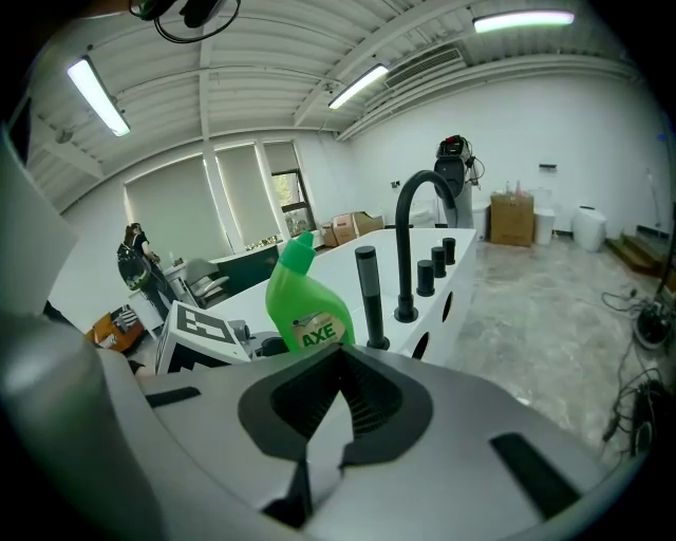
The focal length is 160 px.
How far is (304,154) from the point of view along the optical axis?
2.924m

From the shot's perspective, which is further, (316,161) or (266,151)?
(316,161)

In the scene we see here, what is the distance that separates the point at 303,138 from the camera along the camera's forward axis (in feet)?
9.277

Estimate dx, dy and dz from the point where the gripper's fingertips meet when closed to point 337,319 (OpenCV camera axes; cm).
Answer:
(0.5, 0.1, 6.1)

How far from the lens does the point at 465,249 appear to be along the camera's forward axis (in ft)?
1.734

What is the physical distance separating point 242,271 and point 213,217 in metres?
1.295

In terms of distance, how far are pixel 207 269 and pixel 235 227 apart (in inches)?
42.88

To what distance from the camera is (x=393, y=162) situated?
2895 mm

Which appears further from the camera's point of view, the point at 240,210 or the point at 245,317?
the point at 240,210

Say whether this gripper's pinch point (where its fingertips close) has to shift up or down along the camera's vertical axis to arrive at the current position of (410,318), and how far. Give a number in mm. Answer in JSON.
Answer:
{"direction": "down", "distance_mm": 47}

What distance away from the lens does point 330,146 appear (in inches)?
125.58

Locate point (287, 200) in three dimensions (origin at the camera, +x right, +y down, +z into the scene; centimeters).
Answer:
(-109.1, -145.3, 312.4)

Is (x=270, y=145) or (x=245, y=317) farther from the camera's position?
(x=270, y=145)

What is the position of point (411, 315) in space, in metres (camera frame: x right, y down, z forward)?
(0.145, 0.094, 0.301)

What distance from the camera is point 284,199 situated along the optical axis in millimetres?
3075

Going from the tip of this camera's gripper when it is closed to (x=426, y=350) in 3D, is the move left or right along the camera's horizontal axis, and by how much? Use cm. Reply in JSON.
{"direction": "right", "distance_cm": 23.6}

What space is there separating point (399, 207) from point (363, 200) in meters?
4.085

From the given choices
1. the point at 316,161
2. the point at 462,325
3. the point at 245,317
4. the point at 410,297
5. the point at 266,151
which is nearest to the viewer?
the point at 410,297

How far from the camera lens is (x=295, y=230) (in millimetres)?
3354

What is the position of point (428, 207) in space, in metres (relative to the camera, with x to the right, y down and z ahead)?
(1.594, -1.109, 2.557)

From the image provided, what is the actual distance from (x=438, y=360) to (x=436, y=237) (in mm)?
664

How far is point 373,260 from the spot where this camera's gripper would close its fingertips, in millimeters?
119

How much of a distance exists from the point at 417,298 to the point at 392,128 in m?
3.751

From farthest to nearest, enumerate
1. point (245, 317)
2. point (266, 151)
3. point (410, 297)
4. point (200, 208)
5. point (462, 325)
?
point (266, 151) > point (200, 208) > point (462, 325) > point (245, 317) > point (410, 297)

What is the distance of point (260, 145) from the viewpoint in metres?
2.369

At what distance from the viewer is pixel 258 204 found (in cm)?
266.2

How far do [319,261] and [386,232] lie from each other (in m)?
0.543
